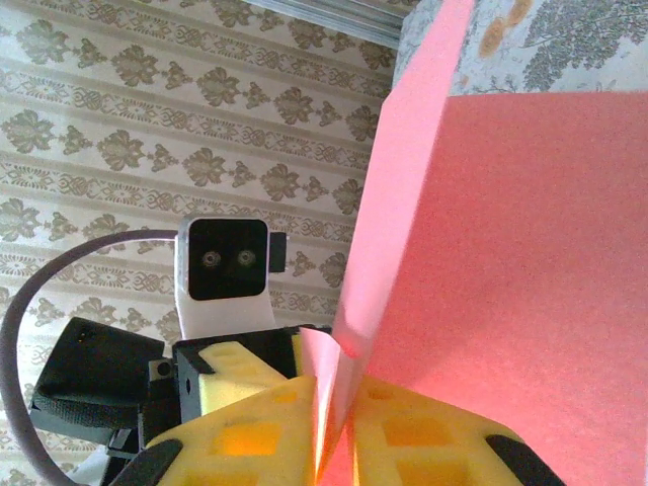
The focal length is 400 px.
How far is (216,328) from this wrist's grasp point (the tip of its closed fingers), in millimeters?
120

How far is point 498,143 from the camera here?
0.155m

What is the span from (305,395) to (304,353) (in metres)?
0.100

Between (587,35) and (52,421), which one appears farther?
(587,35)

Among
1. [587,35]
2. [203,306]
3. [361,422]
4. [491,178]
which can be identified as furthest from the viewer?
[587,35]

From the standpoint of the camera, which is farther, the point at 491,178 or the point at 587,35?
the point at 587,35

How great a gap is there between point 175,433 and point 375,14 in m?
0.786

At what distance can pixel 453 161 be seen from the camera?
158 mm

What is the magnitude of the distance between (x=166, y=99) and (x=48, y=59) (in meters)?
0.183

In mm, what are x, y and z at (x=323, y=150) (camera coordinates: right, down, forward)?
(-6, -172, 736)

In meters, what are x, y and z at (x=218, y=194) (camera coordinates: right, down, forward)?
(-0.191, -0.084, 0.695)

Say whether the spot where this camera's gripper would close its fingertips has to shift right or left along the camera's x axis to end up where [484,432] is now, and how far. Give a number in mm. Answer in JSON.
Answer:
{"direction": "right", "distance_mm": 24}

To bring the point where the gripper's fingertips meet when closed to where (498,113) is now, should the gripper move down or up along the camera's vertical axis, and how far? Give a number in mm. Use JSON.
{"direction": "up", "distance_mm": 86}

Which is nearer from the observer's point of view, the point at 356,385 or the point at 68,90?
the point at 356,385

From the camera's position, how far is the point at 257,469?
5.8cm

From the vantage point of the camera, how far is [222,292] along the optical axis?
0.655 ft

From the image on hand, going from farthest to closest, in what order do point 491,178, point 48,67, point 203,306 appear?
point 48,67 > point 203,306 > point 491,178

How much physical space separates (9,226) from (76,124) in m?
0.193

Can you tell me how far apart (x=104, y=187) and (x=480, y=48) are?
59.3 centimetres

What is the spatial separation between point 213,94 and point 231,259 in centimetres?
57.2

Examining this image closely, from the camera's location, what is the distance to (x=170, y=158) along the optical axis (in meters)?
0.673

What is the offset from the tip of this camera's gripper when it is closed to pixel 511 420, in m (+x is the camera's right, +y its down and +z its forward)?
(0.075, 0.037, 0.068)

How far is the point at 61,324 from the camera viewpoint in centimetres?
64.0

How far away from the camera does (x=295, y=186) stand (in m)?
0.727

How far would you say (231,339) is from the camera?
0.607ft

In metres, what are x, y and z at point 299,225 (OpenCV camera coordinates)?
(-0.051, -0.032, 0.732)

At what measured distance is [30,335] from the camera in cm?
62.8
